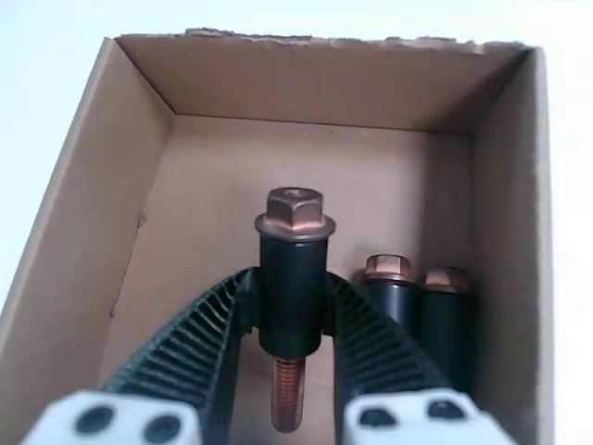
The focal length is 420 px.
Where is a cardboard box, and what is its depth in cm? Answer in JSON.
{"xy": [306, 79], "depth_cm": 16.7}
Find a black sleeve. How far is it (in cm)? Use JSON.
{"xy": [290, 286], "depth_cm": 11.9}
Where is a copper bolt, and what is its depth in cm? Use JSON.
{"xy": [294, 214], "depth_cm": 11.2}
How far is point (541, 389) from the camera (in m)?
0.100
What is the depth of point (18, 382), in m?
0.136
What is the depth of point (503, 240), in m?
0.135
